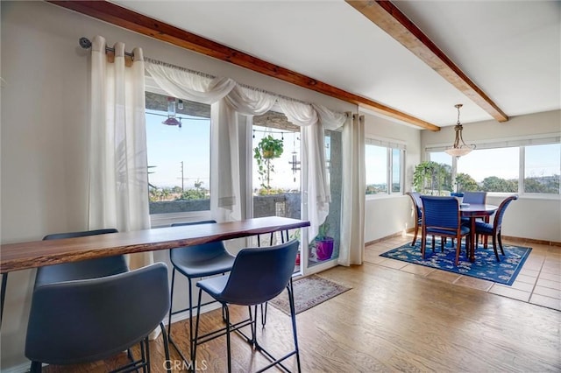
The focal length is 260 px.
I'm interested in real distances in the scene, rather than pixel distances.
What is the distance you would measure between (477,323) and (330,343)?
1.32 meters

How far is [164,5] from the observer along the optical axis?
72.9 inches

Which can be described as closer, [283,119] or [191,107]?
[191,107]

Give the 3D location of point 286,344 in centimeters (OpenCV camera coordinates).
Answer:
(4, 119, 198)

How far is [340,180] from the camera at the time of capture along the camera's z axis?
152 inches

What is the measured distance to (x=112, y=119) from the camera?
1.88 m

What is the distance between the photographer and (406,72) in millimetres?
3031

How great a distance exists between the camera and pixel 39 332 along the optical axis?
920mm

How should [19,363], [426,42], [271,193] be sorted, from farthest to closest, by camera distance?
1. [271,193]
2. [426,42]
3. [19,363]

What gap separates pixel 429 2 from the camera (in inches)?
72.3

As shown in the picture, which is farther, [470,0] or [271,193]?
[271,193]

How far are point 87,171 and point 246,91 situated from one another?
60.8 inches

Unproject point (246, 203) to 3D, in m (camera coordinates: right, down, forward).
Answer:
(-0.35, 0.18, 2.72)

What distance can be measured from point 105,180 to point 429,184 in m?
6.16

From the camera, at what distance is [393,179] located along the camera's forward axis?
557cm

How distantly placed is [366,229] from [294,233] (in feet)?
6.53

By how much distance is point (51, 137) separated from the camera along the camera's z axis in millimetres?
1755

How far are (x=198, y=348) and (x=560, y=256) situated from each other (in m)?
5.40

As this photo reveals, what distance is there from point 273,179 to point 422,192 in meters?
4.34

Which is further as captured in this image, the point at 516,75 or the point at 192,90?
the point at 516,75

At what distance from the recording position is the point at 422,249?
4.03m

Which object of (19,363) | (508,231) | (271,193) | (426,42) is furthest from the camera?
(508,231)

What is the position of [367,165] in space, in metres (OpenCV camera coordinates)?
(1.63, -0.38, 4.91)
